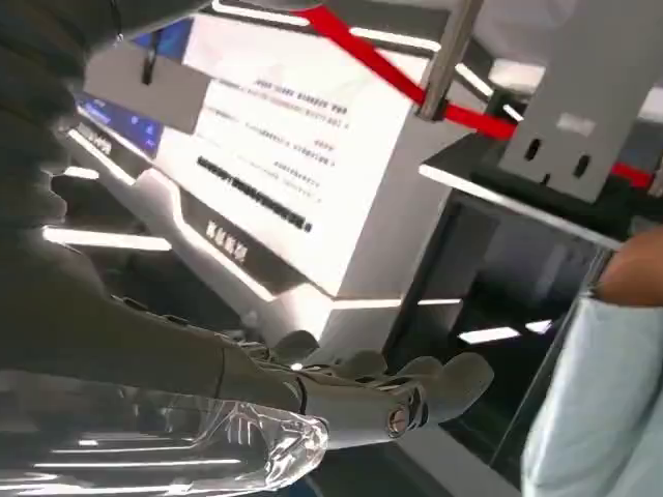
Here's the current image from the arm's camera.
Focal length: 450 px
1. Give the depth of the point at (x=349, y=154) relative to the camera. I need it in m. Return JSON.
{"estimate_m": 3.20}
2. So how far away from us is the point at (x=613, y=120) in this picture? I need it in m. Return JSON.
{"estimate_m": 0.85}
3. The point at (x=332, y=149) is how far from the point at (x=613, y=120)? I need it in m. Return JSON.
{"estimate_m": 2.53}
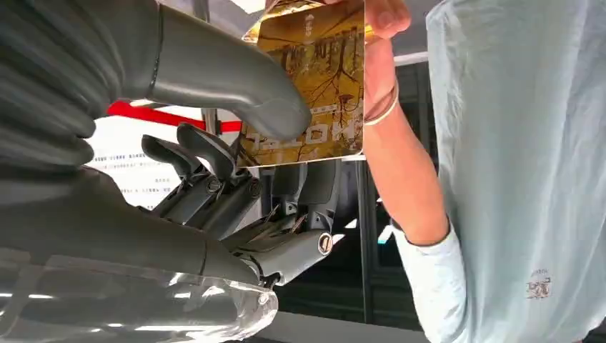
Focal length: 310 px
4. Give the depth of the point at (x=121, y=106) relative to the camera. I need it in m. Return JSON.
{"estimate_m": 1.03}
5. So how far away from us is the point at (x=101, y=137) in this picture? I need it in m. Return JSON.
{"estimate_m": 3.39}
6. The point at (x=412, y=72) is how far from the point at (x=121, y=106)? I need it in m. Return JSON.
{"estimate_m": 3.40}
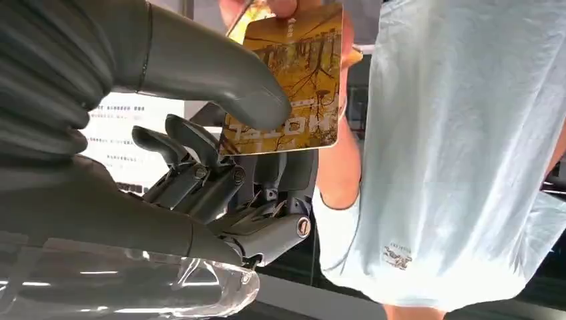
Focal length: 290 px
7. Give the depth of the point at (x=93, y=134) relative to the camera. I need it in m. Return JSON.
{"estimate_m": 3.22}
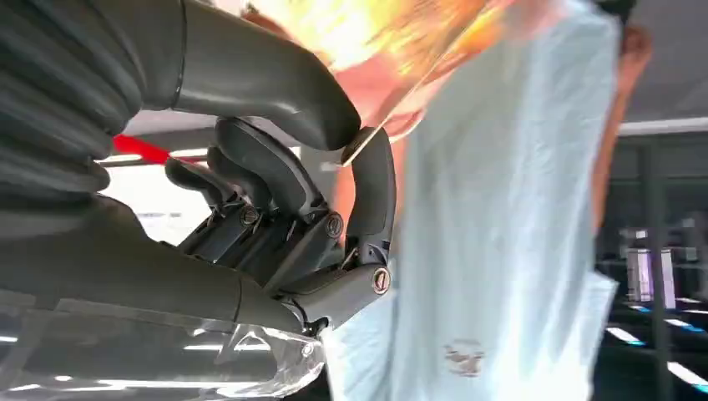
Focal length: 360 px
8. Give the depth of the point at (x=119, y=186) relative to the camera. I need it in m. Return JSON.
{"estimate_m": 3.36}
